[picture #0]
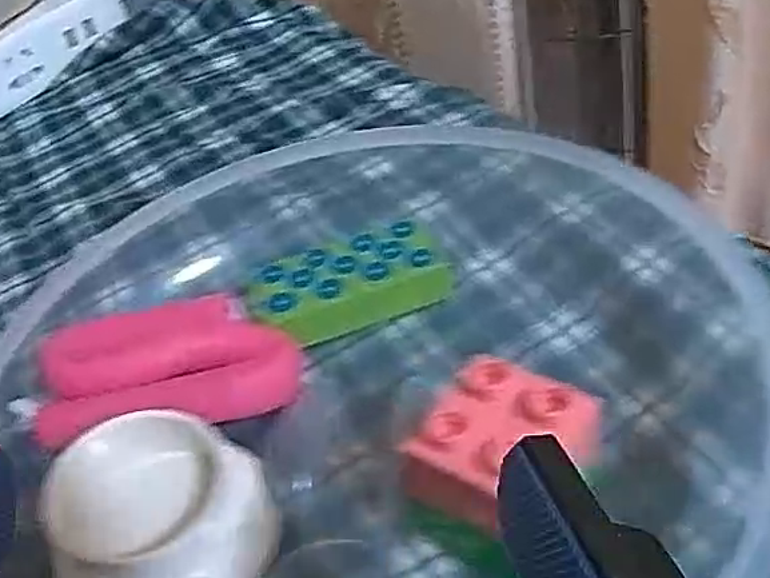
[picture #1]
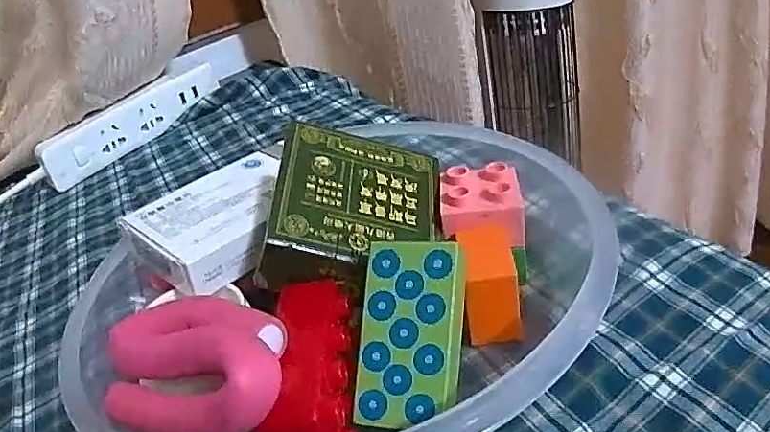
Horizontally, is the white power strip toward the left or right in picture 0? left
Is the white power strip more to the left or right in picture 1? left
